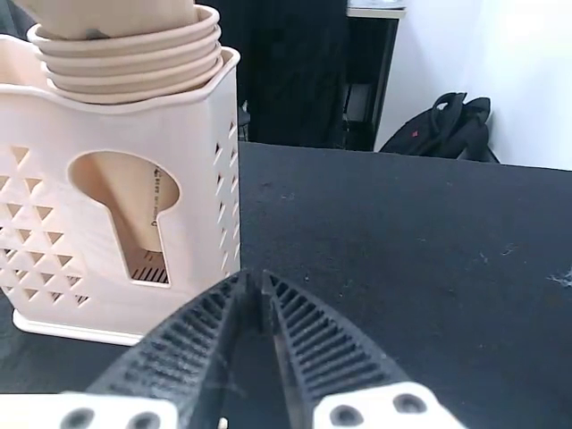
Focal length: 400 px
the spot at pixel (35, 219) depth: 20 cm.
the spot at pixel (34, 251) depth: 22 cm.
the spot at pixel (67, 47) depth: 15 cm.
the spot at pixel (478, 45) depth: 150 cm.
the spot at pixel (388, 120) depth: 184 cm.
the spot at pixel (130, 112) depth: 16 cm.
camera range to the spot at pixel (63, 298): 24 cm.
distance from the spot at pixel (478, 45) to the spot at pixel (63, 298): 166 cm.
